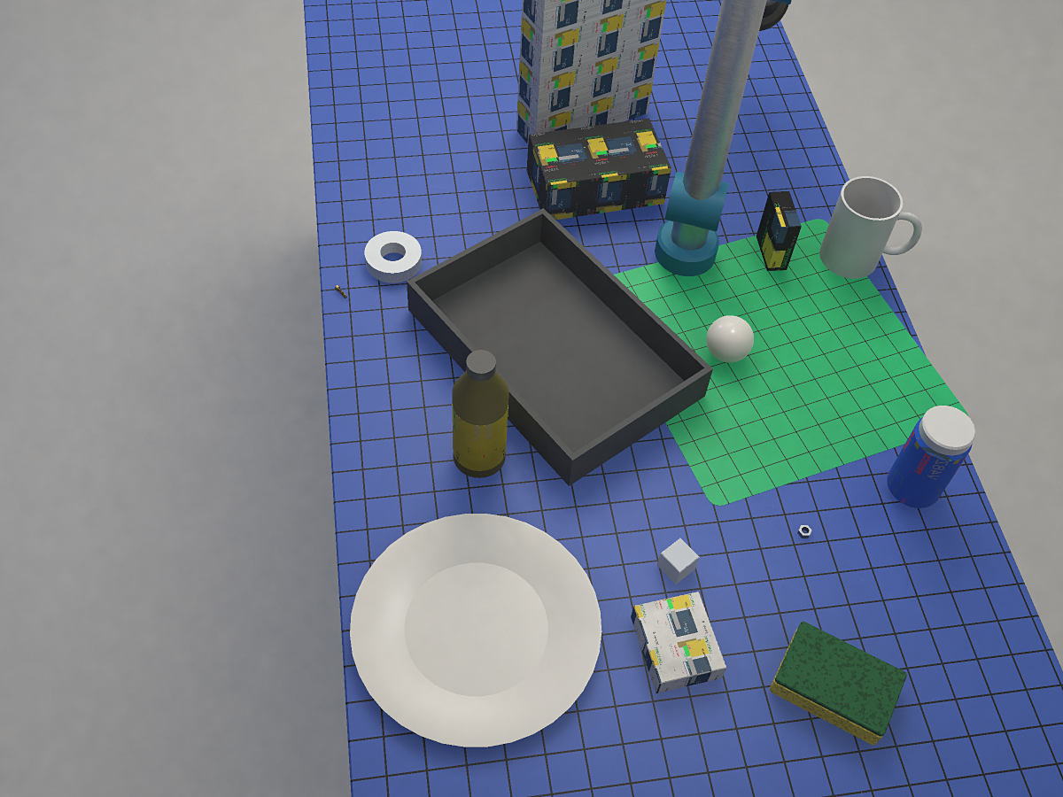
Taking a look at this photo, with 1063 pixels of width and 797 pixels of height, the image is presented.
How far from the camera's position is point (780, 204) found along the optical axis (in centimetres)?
144.9

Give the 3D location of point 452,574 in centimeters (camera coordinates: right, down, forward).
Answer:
(-8.4, 18.6, 121.8)

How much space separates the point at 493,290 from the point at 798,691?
0.613 metres

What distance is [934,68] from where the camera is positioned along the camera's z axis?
297.6 cm

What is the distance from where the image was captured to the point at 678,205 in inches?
55.06

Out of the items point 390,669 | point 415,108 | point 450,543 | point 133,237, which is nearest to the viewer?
point 390,669

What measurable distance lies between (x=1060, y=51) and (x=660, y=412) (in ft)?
7.628

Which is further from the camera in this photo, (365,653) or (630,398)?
(630,398)

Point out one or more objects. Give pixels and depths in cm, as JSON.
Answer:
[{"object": "jar", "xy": [931, 456], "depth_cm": 121.3}, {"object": "sponge", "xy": [839, 683], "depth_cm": 113.8}]

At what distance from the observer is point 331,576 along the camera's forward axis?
2.064 meters

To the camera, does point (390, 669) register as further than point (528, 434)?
No

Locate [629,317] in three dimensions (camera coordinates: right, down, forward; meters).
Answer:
(0.120, -0.099, 1.411)

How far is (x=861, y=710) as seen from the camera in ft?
3.684

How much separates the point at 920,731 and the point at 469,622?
0.464 m

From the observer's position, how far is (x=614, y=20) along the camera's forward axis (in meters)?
1.484

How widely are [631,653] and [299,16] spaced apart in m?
2.297

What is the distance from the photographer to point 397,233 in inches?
58.11

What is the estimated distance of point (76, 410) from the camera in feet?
7.361
